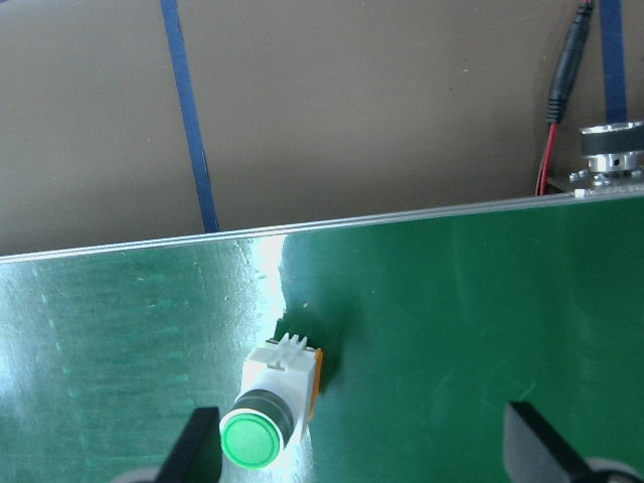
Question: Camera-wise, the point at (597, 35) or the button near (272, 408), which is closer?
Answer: I'd say the button near (272, 408).

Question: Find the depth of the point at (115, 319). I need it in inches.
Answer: Roughly 10.2 in from the viewpoint.

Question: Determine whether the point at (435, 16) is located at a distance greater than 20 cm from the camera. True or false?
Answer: True

